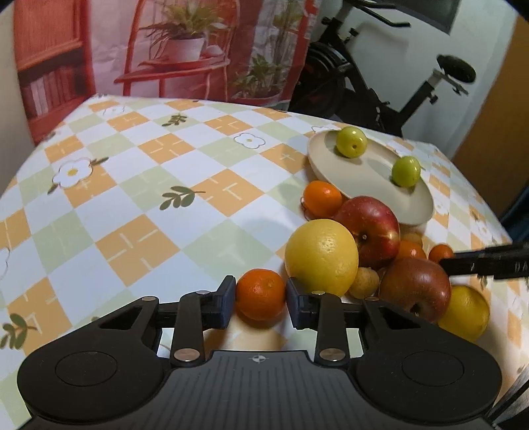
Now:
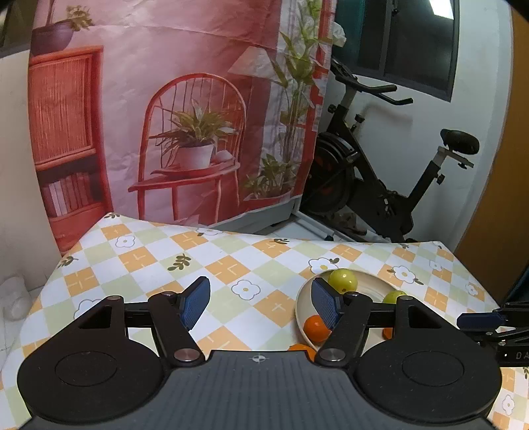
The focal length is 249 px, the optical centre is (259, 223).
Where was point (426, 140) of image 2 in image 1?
[420, 64]
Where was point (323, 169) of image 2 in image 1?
[313, 76]
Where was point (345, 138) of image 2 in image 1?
[337, 49]
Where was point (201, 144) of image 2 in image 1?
[191, 37]
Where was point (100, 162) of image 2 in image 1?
[86, 54]
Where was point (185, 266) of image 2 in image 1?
[182, 122]
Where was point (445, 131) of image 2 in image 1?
[442, 57]
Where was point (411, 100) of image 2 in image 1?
[408, 24]
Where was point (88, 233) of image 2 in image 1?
[72, 112]
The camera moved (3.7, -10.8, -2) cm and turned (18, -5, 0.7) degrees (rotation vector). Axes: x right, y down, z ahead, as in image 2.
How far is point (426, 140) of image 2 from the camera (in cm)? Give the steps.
Match in image 1: (420, 64)
Lens distortion: too large to triangulate
Depth ≈ 112.2 cm
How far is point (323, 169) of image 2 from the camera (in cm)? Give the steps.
Match in image 1: (313, 76)
Lens distortion: too large to triangulate
Depth ≈ 136.5 cm
